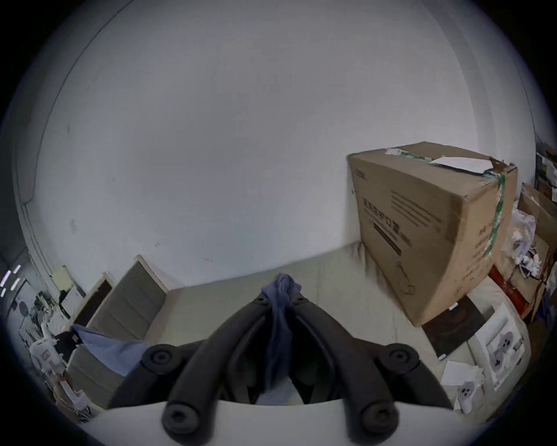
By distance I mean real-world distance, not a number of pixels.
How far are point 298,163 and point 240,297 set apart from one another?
768 millimetres

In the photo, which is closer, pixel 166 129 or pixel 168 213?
pixel 166 129

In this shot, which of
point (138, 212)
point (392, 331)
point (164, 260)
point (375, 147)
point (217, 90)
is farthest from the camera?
point (164, 260)

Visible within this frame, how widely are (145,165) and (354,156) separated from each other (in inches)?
43.53

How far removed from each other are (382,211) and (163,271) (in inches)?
56.19

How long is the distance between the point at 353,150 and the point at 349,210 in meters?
0.319

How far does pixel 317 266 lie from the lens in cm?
87.0

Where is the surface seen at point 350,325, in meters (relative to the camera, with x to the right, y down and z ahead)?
(0.275, 0.387, 0.511)

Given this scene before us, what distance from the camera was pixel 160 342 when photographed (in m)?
0.643

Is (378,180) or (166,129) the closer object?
(378,180)

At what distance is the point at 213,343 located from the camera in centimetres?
5.3

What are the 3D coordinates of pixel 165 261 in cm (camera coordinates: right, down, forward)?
(-81.5, 27.5, 99.1)

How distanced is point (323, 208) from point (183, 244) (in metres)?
0.862

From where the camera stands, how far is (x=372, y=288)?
61.2cm

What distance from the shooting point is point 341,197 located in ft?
2.650

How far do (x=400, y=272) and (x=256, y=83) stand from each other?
0.981 m

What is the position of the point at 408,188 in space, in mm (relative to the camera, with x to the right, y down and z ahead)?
(349, -95, 349)

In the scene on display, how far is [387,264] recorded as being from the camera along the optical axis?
59.3cm

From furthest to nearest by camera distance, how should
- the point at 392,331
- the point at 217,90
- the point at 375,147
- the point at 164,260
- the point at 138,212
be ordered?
the point at 164,260 > the point at 138,212 > the point at 375,147 > the point at 217,90 > the point at 392,331

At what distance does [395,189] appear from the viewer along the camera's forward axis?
1.373 ft

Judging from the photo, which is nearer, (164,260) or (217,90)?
(217,90)

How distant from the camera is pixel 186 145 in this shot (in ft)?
2.210

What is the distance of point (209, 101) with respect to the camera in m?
0.583
